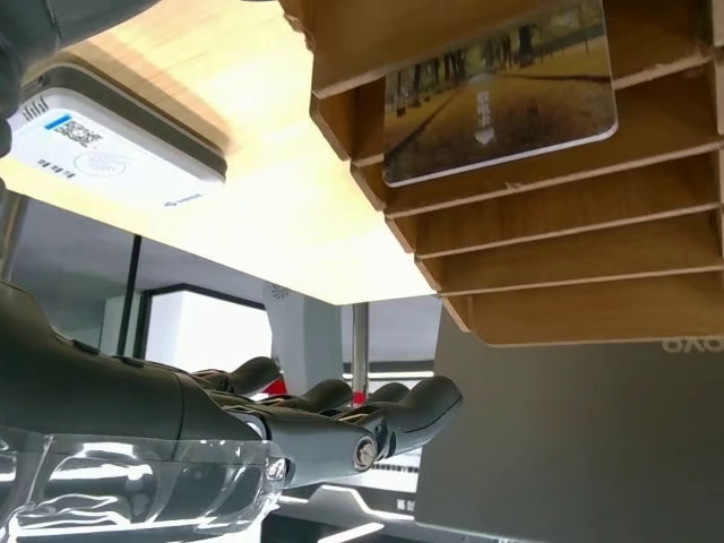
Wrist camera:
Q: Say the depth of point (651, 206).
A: 16.6cm
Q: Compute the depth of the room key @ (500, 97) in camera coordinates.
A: 12.3cm
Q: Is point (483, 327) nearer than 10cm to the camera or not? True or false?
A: false
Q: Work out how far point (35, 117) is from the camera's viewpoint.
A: 26.3cm
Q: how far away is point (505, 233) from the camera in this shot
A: 19.0cm
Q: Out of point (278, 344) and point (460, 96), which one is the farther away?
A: point (278, 344)
